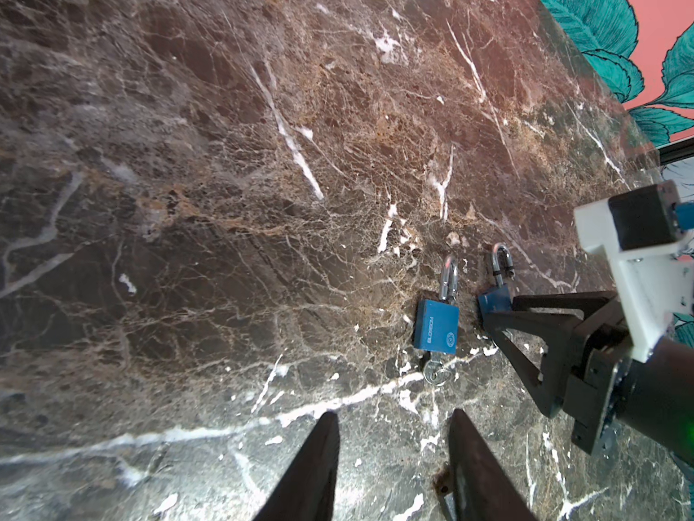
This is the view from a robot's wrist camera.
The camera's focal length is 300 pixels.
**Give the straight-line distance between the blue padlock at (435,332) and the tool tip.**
About 13.6 cm.

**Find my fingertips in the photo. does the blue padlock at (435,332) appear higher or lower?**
Higher.

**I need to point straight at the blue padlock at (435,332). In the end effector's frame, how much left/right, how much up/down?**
3.7 cm right, 6.3 cm down.

